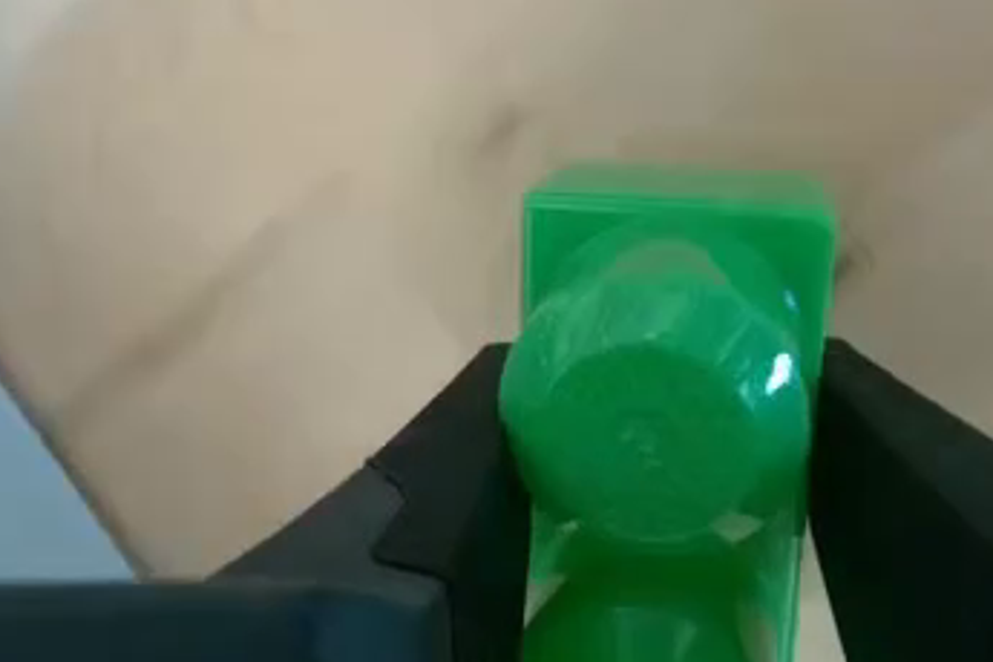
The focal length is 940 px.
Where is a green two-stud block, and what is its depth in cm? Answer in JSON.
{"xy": [672, 329], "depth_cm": 7.4}
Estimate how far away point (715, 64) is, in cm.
12.5
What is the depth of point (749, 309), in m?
0.077
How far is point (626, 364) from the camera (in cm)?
7.5
